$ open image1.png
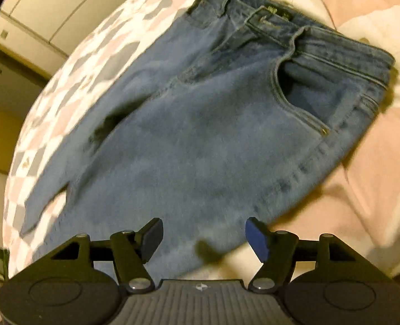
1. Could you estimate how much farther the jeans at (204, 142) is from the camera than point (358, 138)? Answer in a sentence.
It's 9 cm deeper.
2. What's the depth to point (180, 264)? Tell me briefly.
18 cm or so.
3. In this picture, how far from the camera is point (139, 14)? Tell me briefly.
Close to 60 cm.
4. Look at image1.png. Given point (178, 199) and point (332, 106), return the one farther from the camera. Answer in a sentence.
I'd go with point (178, 199).
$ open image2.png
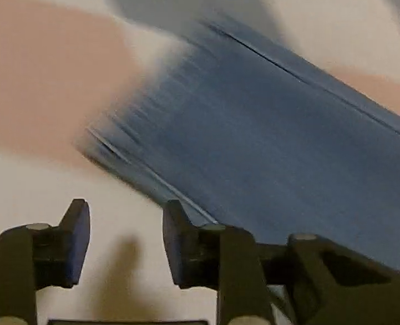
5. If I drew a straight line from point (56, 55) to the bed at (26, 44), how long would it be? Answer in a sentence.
The distance is about 2 cm.
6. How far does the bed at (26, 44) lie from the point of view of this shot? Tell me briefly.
About 25 cm.
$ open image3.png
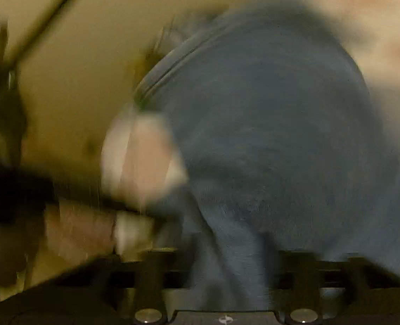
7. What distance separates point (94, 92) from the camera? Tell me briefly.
Around 151 cm.
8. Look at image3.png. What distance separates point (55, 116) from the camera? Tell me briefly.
About 147 cm.
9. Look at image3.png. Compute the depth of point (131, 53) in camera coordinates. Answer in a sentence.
The depth is 150 cm.
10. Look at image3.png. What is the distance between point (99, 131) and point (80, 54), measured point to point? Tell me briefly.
About 52 cm apart.
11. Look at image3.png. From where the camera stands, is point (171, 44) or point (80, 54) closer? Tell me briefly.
Point (171, 44).
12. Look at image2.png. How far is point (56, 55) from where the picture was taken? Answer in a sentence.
Point (56, 55) sits about 25 cm away.
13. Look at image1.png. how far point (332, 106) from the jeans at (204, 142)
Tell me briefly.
roughly 14 cm
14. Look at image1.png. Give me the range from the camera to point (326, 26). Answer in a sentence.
It's 17 cm away.
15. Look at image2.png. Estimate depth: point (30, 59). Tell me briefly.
Approximately 24 cm.
